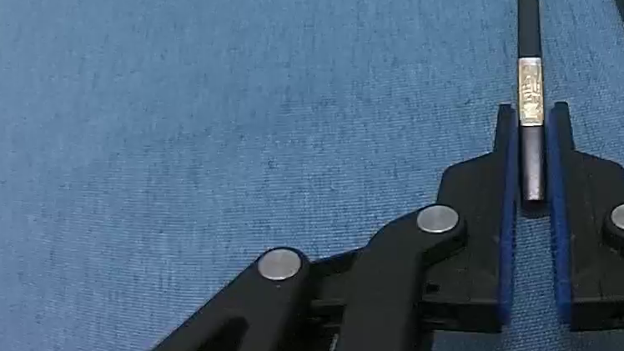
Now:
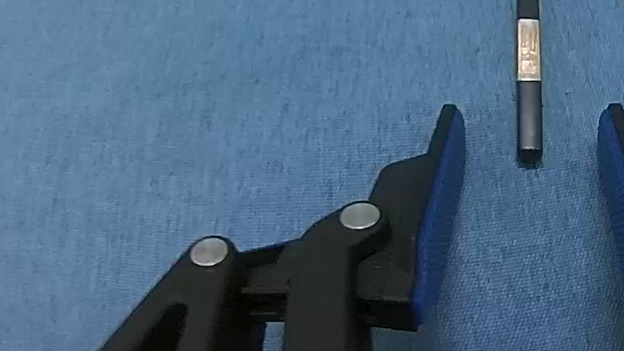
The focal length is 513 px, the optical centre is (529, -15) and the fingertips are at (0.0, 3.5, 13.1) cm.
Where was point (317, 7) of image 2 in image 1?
[301, 55]
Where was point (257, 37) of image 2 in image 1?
[241, 89]
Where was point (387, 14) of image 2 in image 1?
[374, 61]
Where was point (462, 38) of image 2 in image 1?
[453, 87]
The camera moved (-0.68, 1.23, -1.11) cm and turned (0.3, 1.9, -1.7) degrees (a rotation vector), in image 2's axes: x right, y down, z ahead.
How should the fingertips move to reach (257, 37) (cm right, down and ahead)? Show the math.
Same point in image 1: (241, 89)
Lens distortion: too large to triangulate
Depth ≈ 13.6 cm
Right of the camera ≈ -8.1 cm
Down from the camera ≈ 1.5 cm
From the fingertips = (right, down, depth) - fingertips = (-8.1, 1.5, 13.6) - (0.0, 3.5, 13.1) = (-8.1, -2.0, 0.5) cm
Between the fingers? no
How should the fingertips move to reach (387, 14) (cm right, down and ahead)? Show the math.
Same point in image 1: (374, 61)
Lens distortion: small
Corrected for the turn = (374, 61) rotated by (-0.3, -1.9, 1.7) degrees = (353, 60)
Parallax in y = 60 - 14 = 46 px
Pixels from centre = 60 - (-15) = 75 px
Depth = (focal length × move down - pixels from centre × move ahead) / parallax = (513 × 1.23 - 75 × (-1.11)) / 46 = (630.99 - (-83.25)) / 46 = 714.24 / 46 = 15.5 cm
Right of the camera = (x - centre x) × depth / focal length = (387 - 529) × 15.5 / 513 = -4.3 cm
Down from the camera = (y - centre y) × depth / focal length = (14 - (-15)) × 15.5 / 513 = 0.9 cm
From the fingertips = (right, down, depth) - fingertips = (-4.3, 0.9, 15.5) - (0.0, 3.5, 13.1) = (-4.3, -2.6, 2.4) cm
Between the fingers? no
